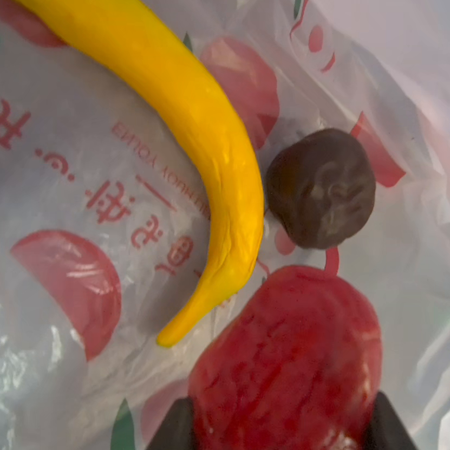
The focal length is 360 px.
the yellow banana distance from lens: 6 inches
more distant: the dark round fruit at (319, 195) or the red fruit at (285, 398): the dark round fruit
